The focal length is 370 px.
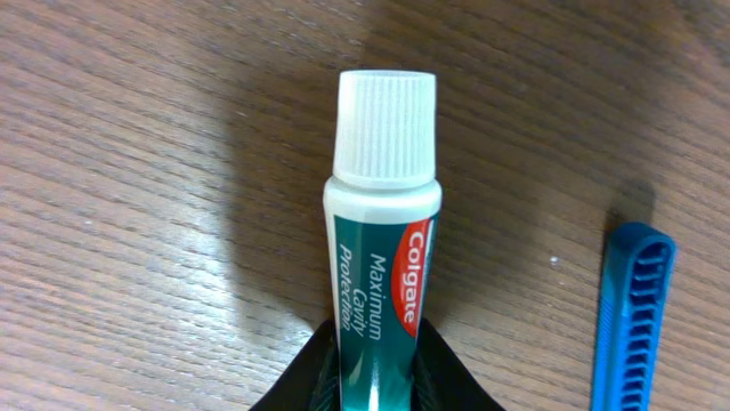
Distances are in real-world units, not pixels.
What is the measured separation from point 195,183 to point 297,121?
0.026 meters

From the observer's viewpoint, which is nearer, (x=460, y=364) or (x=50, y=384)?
(x=460, y=364)

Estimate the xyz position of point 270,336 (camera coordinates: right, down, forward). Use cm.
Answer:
(-2.5, 3.3, 9.5)

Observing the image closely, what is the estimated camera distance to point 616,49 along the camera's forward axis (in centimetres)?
7.5

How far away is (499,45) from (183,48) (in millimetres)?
63

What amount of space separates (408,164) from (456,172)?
21 mm

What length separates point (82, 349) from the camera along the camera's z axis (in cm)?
9.4

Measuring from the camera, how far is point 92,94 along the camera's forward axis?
0.074m

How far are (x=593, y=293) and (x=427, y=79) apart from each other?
7.2cm

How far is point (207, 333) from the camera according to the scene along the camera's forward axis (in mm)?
94

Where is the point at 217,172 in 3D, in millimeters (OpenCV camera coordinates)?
(-33, -7, 81)

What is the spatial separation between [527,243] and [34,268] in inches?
4.61

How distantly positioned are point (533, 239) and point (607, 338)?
0.033 meters

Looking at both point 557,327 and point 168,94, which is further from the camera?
point 557,327

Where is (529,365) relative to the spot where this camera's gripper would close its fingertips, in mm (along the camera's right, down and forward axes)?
(46, 10, 7)

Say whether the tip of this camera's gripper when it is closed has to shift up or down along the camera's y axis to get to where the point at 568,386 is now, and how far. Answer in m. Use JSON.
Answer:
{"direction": "down", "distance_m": 0.018}

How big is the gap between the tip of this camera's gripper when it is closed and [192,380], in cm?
4.8

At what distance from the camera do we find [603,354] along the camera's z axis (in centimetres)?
9.4

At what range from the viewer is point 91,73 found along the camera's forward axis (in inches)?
2.87

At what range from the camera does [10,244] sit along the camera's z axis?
0.276ft

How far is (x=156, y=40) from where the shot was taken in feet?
0.235

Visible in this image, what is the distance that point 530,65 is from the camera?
0.247 feet

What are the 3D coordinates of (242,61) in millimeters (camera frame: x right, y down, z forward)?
(-25, -29, 73)

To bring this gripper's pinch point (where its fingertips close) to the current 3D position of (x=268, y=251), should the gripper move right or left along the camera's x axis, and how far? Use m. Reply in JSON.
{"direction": "left", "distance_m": 0.022}
